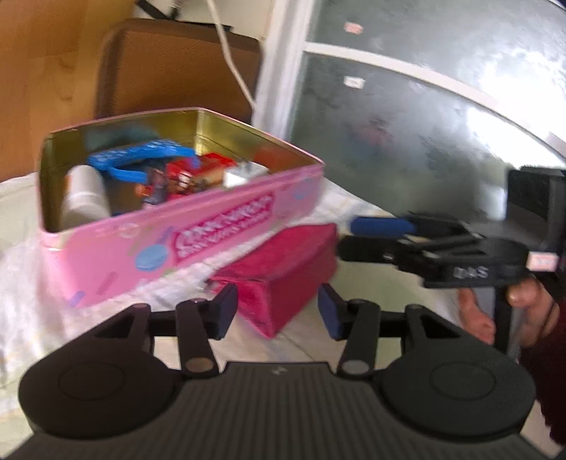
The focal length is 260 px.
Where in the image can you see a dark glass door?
(425, 142)

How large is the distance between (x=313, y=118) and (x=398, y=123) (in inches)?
7.46

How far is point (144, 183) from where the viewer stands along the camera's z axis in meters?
0.27

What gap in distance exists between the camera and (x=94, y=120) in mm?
331

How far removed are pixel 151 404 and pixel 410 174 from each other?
48.7cm

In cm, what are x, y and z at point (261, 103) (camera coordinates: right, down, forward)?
(-3.5, -30.2, 58.7)

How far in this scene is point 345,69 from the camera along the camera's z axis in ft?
1.44

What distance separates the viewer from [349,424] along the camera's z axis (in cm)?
4.0

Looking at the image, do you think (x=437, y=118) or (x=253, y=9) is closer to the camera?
(x=437, y=118)

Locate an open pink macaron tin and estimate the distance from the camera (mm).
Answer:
[198,234], 199 mm

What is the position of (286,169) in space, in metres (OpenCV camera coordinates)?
(0.013, -0.077, 0.339)

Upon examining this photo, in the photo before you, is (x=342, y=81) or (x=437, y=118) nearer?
(x=437, y=118)

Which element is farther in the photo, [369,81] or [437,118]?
[369,81]

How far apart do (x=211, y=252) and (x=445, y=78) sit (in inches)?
17.33

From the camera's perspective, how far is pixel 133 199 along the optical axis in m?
0.27

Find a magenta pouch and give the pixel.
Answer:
(283,272)

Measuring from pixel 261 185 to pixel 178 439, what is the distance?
21.2cm

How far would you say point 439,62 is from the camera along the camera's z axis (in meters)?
0.31

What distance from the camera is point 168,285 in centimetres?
18.5

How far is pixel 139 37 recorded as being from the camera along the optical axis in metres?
0.31
